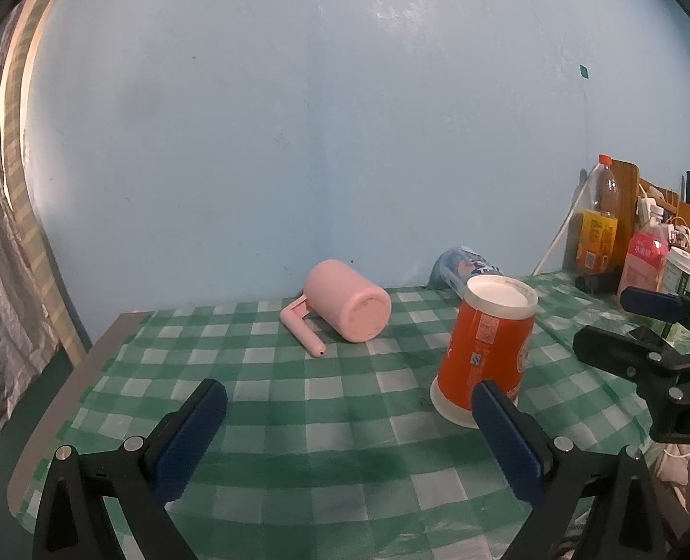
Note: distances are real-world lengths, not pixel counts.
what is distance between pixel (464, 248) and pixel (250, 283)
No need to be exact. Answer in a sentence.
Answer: A string stretched from pixel (464, 248) to pixel (250, 283) would measure 34 centimetres.
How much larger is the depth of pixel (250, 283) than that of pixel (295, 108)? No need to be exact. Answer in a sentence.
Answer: Relative to the camera, pixel (250, 283) is deeper than pixel (295, 108) by 9 centimetres.
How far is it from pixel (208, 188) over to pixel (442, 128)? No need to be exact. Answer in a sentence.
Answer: Measured in 3D, the distance from pixel (208, 188) to pixel (442, 128) is 36 centimetres.
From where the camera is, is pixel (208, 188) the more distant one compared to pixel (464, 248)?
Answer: nope
